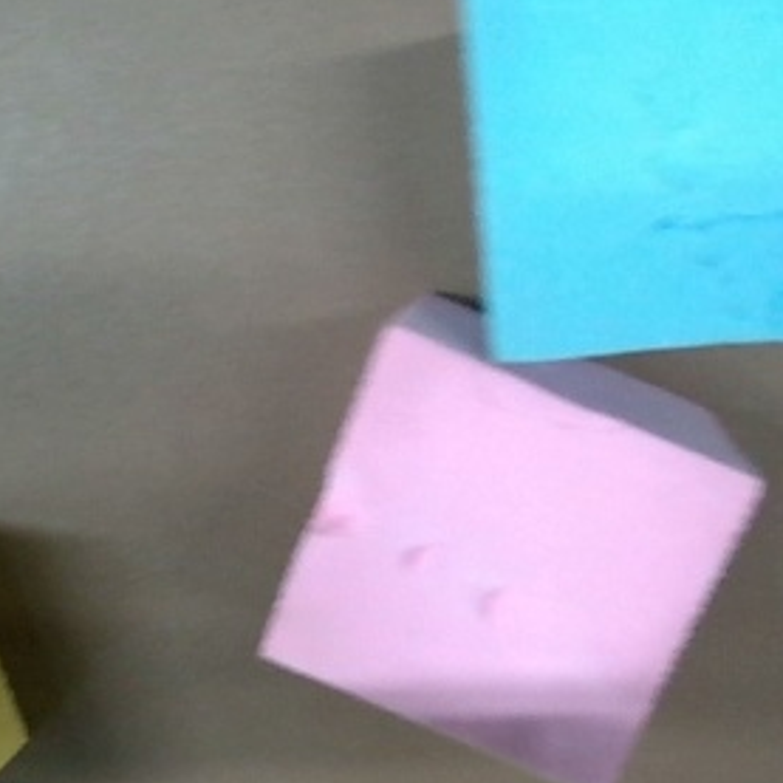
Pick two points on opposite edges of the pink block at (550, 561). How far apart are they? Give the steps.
True size ≈ 6.3 cm
Opposite edges: (330, 465), (695, 625)
Size in pixels = √((695 - 330)² + (625 - 465)²) = 399 px
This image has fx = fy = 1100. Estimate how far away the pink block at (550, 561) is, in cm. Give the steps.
Distance = focal length · true size / size in pixels = 1100 · 6.3 / 399 = 17.4 cm
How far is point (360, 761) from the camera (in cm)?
24.9
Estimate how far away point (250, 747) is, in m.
0.252
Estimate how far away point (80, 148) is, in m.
0.227
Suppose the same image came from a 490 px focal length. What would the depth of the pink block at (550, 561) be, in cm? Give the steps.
Distance = focal length · true size / size in pixels = 490 · 6.3 / 399 = 7.7 cm
